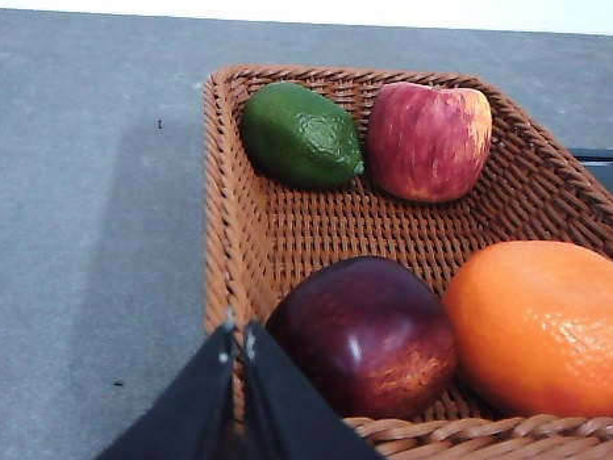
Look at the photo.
Query: Please report the distance between the lens and the dark red plum-like fruit. Use centimeters. Round it. Spell it out.
Result: twenty centimetres
Query: I need the width of the lime. Use centimeters. Round it. Spell it out.
Result: six centimetres
Query: How much does the lime measure along its longest side in centimeters? Round it. Spell it out.
Result: eight centimetres
Query: How far does the camera sit from the red-yellow apple in centimeters? Round it. Spell it out.
Result: thirty-three centimetres
